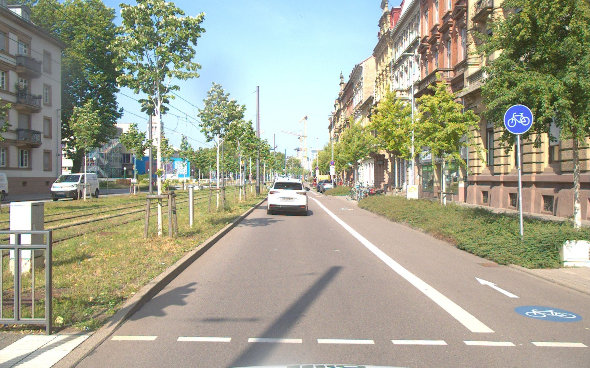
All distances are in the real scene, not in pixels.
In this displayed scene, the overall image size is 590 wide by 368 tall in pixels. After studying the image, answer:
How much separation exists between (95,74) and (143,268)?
54458 mm

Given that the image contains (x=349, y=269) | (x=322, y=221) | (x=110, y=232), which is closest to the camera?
(x=349, y=269)

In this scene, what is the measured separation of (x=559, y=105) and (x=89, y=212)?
65.8 feet

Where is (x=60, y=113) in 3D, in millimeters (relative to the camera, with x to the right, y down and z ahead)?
(-25438, -6845, 52675)

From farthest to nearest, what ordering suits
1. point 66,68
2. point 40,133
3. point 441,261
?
point 66,68
point 40,133
point 441,261

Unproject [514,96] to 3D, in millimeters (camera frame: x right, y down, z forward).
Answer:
(4821, -1807, 11158)

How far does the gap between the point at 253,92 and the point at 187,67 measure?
3527cm

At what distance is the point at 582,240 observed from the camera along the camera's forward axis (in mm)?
9674

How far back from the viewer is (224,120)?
70.6ft

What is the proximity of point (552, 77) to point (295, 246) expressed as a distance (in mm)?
6673

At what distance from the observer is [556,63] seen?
37.8 feet

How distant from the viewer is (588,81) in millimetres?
9590

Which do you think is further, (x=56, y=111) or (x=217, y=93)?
(x=56, y=111)

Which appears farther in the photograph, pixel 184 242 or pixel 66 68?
pixel 66 68

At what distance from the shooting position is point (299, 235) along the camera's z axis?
1382 cm

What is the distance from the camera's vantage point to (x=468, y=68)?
29.4 metres

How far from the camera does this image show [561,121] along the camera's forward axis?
10486 millimetres

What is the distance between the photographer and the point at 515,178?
2394cm

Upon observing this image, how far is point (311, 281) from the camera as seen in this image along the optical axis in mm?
7573

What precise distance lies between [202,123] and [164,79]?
9.14 meters

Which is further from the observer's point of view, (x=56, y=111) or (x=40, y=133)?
(x=56, y=111)

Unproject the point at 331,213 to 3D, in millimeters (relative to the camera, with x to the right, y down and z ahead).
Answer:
(1505, 1480, 23411)

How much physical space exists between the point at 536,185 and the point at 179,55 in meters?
17.0
